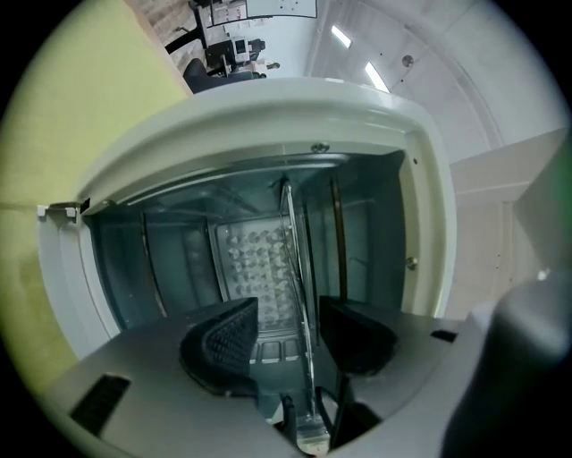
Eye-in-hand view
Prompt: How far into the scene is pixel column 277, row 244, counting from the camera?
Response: 0.298 meters

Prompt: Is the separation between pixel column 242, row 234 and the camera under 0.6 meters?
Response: yes

